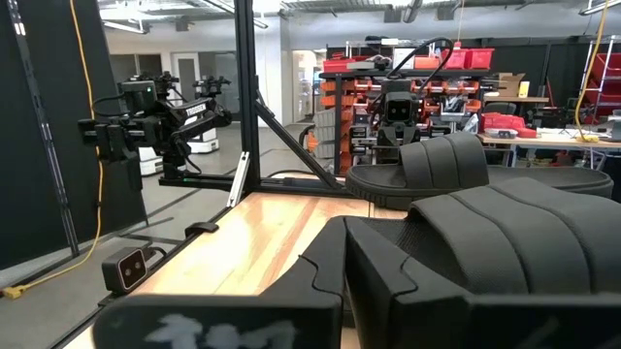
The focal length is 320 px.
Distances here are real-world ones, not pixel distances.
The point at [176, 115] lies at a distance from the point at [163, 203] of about 7.9 feet.
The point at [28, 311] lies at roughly 5.4 feet from the camera.
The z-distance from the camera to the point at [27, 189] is 6.2 feet.
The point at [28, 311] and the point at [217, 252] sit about 6.0 feet from each other.
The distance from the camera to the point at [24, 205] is 6.2 feet.
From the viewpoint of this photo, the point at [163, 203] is 9.7 feet away.
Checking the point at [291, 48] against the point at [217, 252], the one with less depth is the point at [217, 252].
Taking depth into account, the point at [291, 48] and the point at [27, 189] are 12.5 feet apart.
